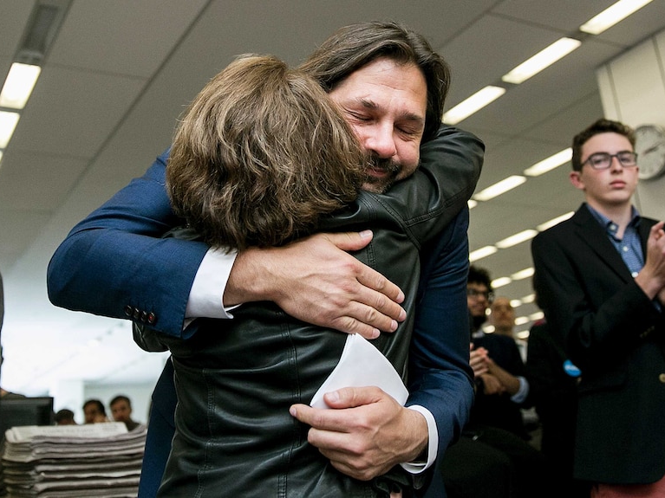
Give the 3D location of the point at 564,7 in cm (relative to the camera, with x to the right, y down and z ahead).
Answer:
(135, -140, 448)

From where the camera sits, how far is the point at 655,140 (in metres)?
4.72

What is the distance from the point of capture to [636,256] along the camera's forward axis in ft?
7.46

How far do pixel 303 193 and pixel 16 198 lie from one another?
707 centimetres

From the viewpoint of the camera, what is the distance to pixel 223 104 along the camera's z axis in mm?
972

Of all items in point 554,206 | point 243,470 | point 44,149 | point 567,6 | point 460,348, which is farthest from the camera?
point 554,206

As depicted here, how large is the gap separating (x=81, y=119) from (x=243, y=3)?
78.8 inches

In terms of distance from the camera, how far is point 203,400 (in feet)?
3.23

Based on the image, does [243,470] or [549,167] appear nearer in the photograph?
[243,470]

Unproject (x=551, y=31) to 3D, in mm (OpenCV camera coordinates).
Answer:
(1350, -1340, 4754)

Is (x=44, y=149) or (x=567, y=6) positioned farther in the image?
(x=44, y=149)

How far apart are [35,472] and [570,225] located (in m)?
1.59

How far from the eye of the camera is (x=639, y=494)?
195 centimetres

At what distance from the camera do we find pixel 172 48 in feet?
15.7

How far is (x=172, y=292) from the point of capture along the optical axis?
98cm

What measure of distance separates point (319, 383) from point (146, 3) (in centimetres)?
376

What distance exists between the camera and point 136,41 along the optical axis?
4.66 metres

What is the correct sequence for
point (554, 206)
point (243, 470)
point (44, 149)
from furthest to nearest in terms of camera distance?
point (554, 206) > point (44, 149) > point (243, 470)

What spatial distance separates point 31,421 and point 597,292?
1.81 meters

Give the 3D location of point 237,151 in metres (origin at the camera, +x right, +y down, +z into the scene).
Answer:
(-0.12, -0.12, 0.94)

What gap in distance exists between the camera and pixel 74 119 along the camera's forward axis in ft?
18.7

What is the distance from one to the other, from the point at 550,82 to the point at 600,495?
13.0ft

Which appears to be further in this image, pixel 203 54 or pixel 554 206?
pixel 554 206
